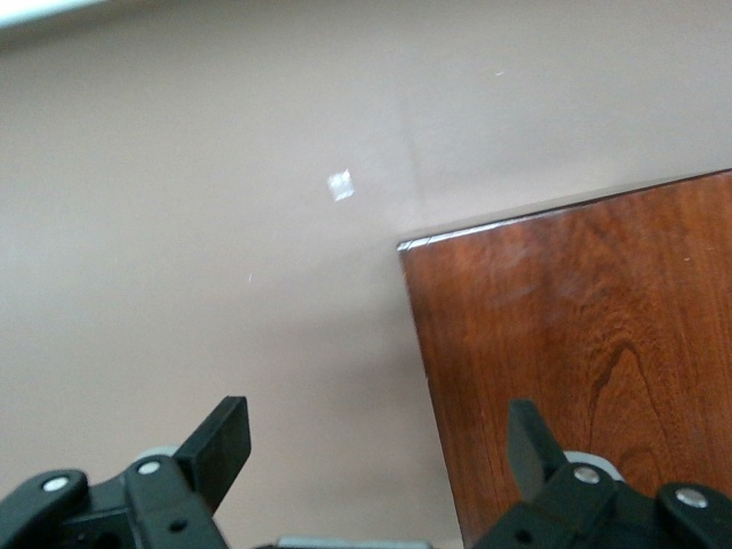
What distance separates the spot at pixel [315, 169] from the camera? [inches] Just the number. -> 21.4
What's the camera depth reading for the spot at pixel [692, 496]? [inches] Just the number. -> 3.5
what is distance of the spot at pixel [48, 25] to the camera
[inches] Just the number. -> 21.5
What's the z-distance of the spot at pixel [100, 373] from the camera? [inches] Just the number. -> 23.5
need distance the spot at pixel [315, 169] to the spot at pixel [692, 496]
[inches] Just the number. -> 19.9
